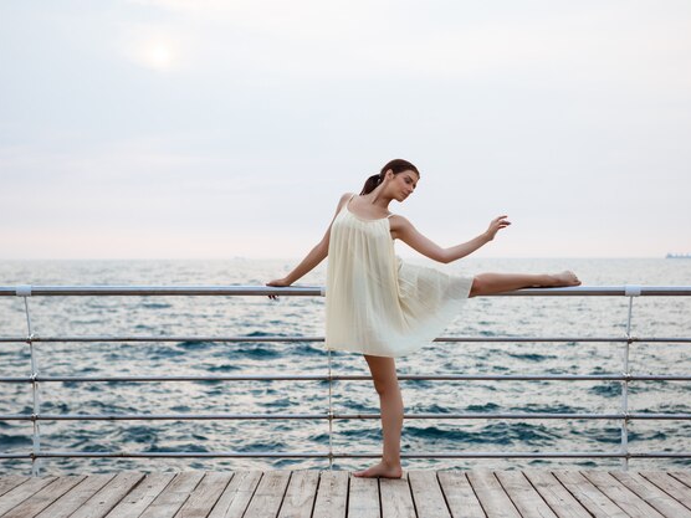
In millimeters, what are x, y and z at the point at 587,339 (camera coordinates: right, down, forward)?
(1156, 387, 3091)

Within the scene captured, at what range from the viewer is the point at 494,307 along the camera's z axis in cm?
4415

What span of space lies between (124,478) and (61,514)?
518 millimetres

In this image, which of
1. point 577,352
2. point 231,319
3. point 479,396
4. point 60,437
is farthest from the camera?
point 231,319

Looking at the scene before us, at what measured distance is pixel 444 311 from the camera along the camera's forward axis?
3481mm

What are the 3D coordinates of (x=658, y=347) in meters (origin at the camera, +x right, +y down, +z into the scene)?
(11.23, 3.17, 23.15)

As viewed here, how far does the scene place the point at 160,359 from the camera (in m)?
18.9

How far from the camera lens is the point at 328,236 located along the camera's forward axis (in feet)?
11.5

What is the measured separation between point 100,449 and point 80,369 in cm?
802

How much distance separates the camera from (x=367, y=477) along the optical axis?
11.5 feet

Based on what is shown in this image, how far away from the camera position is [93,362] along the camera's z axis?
63.0 feet

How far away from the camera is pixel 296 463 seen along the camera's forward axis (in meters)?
9.28

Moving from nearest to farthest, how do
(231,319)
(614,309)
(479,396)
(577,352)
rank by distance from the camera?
(479,396)
(577,352)
(231,319)
(614,309)

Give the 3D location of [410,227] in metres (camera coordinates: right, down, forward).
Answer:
(0.34, -0.16, 3.35)

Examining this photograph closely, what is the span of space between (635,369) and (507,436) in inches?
346

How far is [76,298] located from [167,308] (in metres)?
16.1

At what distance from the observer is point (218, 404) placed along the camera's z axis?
1274cm

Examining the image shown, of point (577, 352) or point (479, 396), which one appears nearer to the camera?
point (479, 396)

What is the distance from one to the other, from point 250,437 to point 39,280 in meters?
57.2

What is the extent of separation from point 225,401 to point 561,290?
10.5 m

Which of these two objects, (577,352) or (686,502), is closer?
(686,502)

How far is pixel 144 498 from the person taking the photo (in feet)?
10.7

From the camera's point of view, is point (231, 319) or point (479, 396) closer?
point (479, 396)
